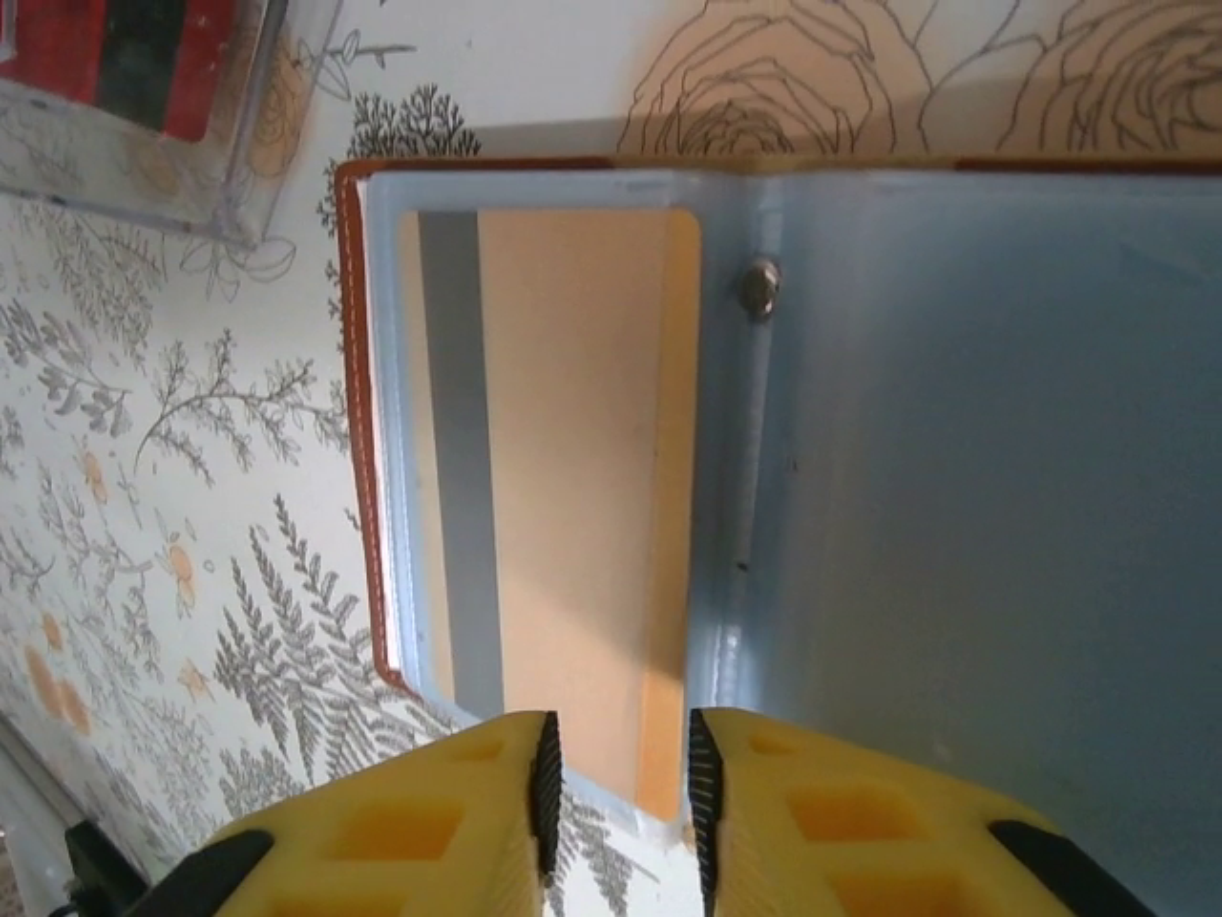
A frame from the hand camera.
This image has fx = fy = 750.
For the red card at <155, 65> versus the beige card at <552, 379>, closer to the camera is the beige card.
